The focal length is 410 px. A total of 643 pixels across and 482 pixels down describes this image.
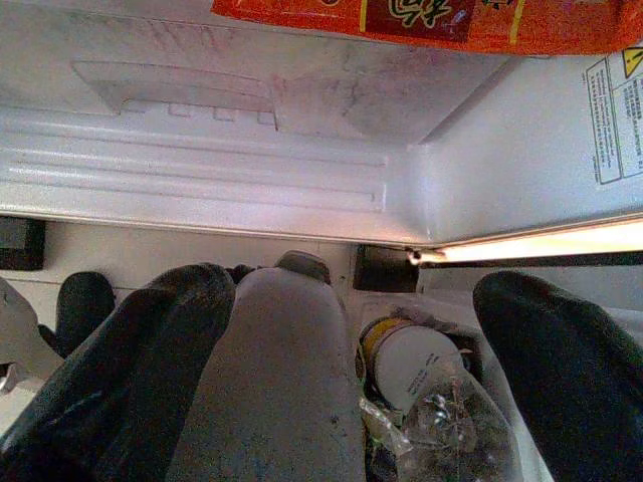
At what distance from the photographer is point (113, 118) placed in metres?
0.43

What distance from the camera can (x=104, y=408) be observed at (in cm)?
5.7

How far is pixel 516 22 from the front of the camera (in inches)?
6.67

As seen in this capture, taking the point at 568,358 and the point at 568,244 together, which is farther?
the point at 568,244

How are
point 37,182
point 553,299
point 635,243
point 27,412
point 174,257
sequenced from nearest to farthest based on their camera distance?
point 27,412, point 553,299, point 635,243, point 37,182, point 174,257

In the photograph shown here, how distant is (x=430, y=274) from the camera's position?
1.539ft

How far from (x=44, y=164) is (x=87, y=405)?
18.64 inches

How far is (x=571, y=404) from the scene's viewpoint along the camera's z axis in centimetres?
7.0

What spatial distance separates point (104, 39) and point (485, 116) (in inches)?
11.04

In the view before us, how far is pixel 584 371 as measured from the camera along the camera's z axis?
0.07 m

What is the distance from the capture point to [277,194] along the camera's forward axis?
0.45 m

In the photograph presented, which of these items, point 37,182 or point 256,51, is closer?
point 256,51

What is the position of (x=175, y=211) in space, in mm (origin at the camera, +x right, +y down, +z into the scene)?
(-162, -28, 443)

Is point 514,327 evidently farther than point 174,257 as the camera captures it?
No

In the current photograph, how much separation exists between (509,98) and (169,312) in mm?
271

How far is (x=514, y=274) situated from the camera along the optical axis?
0.315 ft

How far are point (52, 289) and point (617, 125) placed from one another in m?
0.64

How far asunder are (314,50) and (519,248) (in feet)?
0.63

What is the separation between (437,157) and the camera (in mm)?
408

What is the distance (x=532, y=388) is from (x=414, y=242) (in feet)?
1.25

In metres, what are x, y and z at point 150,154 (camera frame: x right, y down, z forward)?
(-0.187, -0.090, 0.434)

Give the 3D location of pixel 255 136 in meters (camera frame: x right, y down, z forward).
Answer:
(-0.073, -0.110, 0.439)

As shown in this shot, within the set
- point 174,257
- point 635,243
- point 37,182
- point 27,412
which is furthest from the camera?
point 174,257
